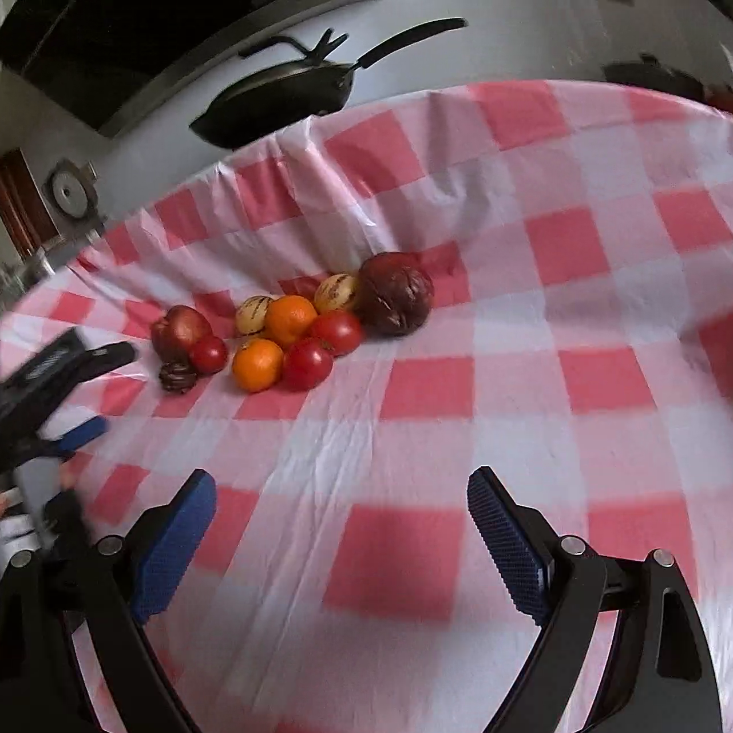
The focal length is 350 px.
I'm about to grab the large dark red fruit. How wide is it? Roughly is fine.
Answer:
roughly 0.06 m
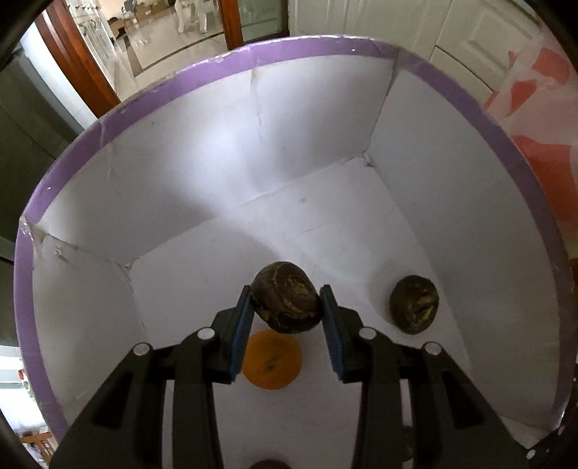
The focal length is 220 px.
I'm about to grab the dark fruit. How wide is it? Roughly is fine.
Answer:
roughly 0.03 m
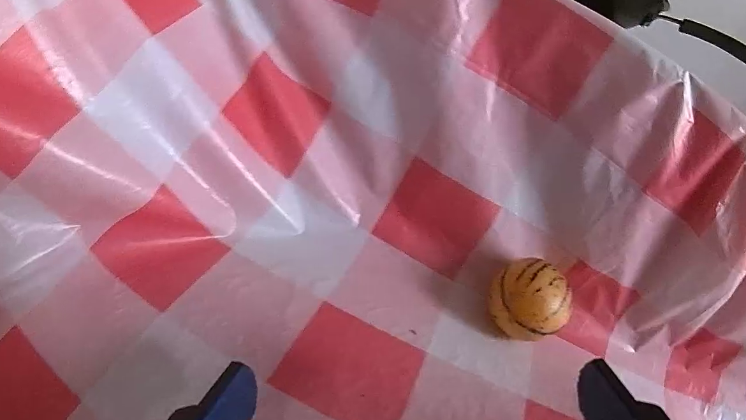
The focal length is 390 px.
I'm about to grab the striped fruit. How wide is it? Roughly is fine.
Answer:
roughly 0.04 m
